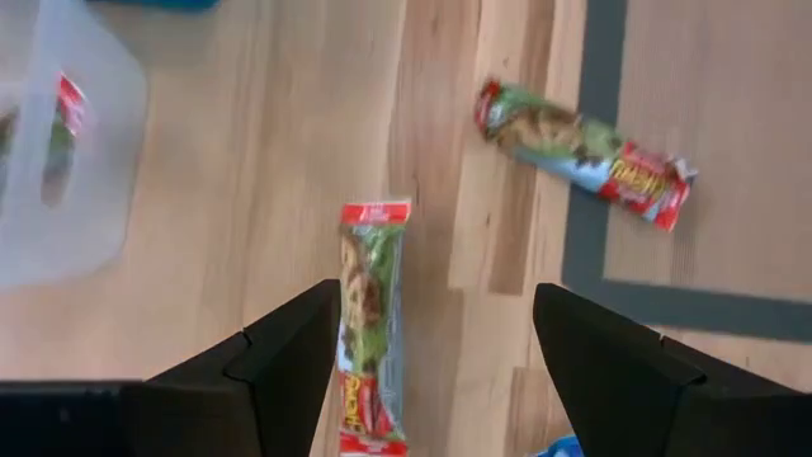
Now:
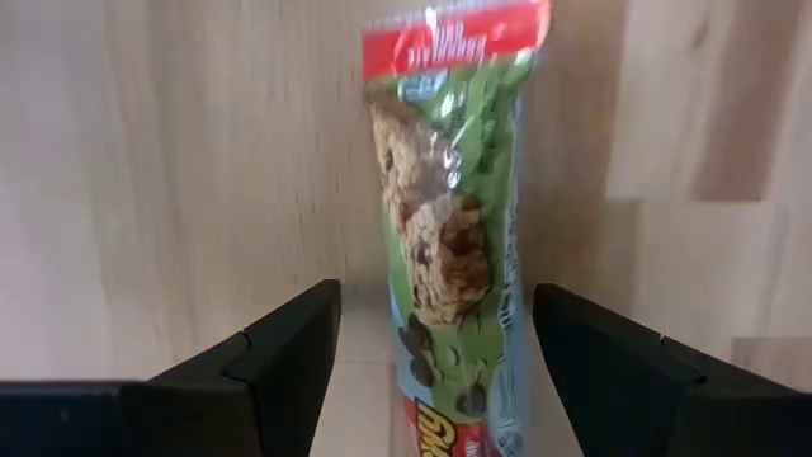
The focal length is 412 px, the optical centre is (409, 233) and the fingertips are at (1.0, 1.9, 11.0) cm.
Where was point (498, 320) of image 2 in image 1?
[385, 333]
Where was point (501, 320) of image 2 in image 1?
[387, 333]
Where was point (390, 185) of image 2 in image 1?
[345, 267]
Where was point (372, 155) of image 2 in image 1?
[339, 254]
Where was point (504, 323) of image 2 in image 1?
[388, 335]
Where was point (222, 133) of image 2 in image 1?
[275, 239]
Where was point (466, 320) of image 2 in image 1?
[370, 328]
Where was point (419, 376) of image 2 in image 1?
[347, 356]
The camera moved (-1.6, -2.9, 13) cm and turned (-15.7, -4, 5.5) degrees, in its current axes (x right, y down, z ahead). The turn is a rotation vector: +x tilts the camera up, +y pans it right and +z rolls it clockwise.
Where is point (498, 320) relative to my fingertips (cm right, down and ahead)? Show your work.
Match in image 1: (385, 333)
Lens distortion: small
Corrected for the turn = (385, 333) rotated by (15.7, 4, -5.5) degrees = (418, 219)
Disparity in y = 219 - 320 = -101 px
Pixels from centre = 219 - 233 = -14 px
Depth = (focal length * move down - pixels from centre * move ahead) / disparity = (412 * (-2.9) - (-14) * 13) / (-101) = (-1194.8 - (-182)) / (-101) = -1012.8 / (-101) = 10.0 cm
Right of the camera = (x - centre x) * depth / focal length = (498 - 409) * 10.0 / 412 = 2.2 cm
Down from the camera = (y - centre y) * depth / focal length = (320 - 233) * 10.0 / 412 = 2.1 cm
From the fingertips = (right, down, depth) - fingertips = (2.2, 2.1, 10.0) - (1.0, 1.9, 11.0) = (1.2, 0.2, -1.0) cm
If I closed now, would that point be between the fingertips? yes
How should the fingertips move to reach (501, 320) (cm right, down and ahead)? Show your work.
Match in image 1: (387, 333)
Lens distortion: small
Corrected for the turn = (387, 333) rotated by (15.7, 4, -5.5) degrees = (420, 219)
Disparity in y = 219 - 320 = -101 px
Pixels from centre = 219 - 233 = -14 px
Depth = (focal length * move down - pixels from centre * move ahead) / disparity = (412 * (-2.9) - (-14) * 13) / (-101) = (-1194.8 - (-182)) / (-101) = -1012.8 / (-101) = 10.0 cm
Right of the camera = (x - centre x) * depth / focal length = (501 - 409) * 10.0 / 412 = 2.2 cm
Down from the camera = (y - centre y) * depth / focal length = (320 - 233) * 10.0 / 412 = 2.1 cm
From the fingertips = (right, down, depth) - fingertips = (2.2, 2.1, 10.0) - (1.0, 1.9, 11.0) = (1.2, 0.2, -1.0) cm
If I closed now, would that point be between the fingertips? yes
